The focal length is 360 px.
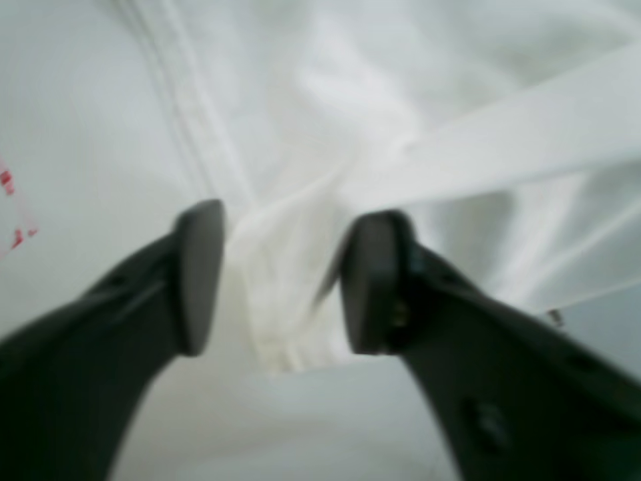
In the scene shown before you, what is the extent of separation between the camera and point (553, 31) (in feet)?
0.454

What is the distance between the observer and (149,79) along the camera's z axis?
183mm

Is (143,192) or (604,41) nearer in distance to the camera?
(604,41)

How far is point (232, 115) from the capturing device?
6.79 inches

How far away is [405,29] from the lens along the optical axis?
150 millimetres

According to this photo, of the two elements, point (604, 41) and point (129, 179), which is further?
point (129, 179)

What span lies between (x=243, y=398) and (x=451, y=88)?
0.181 m

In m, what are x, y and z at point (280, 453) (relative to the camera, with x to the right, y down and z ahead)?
(-0.022, 0.116, 0.194)

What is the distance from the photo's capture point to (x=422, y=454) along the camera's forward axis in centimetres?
17.3

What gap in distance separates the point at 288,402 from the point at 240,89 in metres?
0.159

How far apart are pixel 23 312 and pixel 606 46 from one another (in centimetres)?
34.9

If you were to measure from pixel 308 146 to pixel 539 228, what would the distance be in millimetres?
98

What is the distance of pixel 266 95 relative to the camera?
166 millimetres

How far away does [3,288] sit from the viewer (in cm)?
24.2

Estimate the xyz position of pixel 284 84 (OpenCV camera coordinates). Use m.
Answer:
(-0.017, -0.070, 0.163)

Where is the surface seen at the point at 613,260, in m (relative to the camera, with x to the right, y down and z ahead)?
(0.108, 0.007, 0.143)

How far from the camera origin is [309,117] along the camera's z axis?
0.161 meters

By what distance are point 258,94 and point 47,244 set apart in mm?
175

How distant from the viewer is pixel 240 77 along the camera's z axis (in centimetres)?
16.9

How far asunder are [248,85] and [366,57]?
5.5 cm
